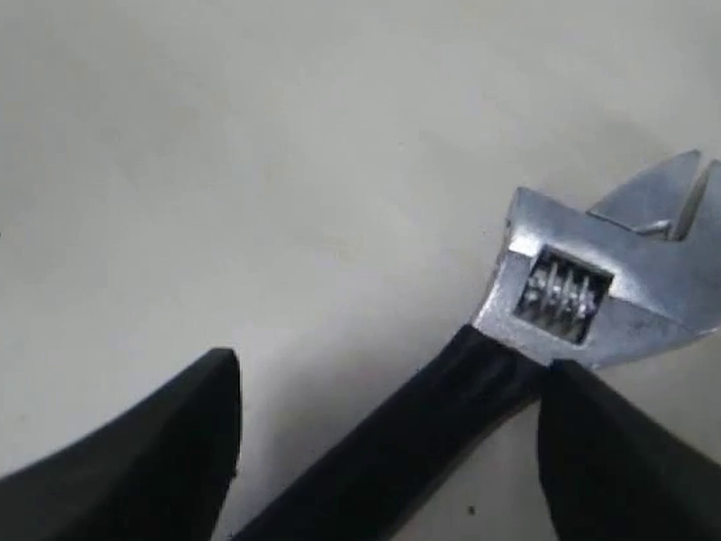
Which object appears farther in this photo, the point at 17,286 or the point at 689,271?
the point at 17,286

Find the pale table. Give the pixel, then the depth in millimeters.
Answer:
(222, 152), 158 millimeters

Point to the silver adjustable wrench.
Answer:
(611, 267)

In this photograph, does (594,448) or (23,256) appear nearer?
(594,448)

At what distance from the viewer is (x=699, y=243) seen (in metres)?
0.13

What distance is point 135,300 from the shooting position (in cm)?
15.4

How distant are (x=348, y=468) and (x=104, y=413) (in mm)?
59

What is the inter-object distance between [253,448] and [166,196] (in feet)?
0.21

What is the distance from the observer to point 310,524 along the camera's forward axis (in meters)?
0.13

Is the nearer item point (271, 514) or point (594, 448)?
point (594, 448)

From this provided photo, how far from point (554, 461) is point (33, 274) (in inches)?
4.95

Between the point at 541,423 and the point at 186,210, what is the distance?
9.5 cm

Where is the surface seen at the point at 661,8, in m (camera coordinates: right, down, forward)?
(0.072, -0.063, 0.150)

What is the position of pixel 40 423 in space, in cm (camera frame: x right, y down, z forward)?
(-7.3, 3.5, 15.1)

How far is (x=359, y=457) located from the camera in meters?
0.13

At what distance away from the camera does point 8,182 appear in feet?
0.54

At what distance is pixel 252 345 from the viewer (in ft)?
0.49

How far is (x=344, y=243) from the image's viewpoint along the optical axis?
0.492 ft

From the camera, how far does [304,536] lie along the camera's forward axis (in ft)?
0.42
